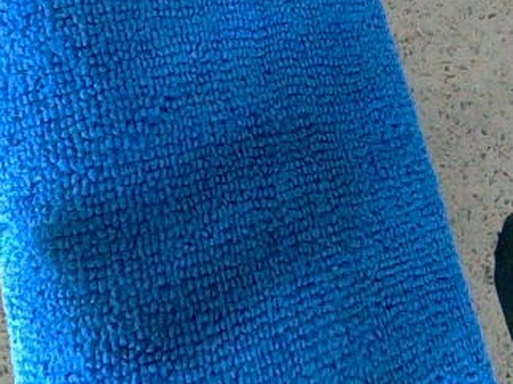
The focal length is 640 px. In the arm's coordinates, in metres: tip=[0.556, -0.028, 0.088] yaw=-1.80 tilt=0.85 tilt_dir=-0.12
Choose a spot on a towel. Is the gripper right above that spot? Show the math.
Towel: pixel (238, 301)
Where the gripper would land: (233, 248)
Offset right in the picture: about 0.001 m
Offset up in the picture: about -0.009 m
Picture right, in the arm's axes = (cos(yaw), sin(yaw)) = (cos(-1.80), sin(-1.80)) = (-0.227, -0.974)
Picture up, in the arm's axes = (-sin(yaw), cos(yaw)) = (0.974, -0.227)
Move = offset right * picture right + offset up * picture up = 0.001 * (-0.227, -0.974) + (-0.009) * (0.974, -0.227) = (-0.009, 0.001) m
New position = tip + move = (0.556, -0.028) + (-0.009, 0.001) = (0.547, -0.027) m
Length of the move = sqrt((-0.009)^2 + 0.001^2) = 0.009 m
Lined up (within 0.02 m)? 0.009 < 0.02, so yes
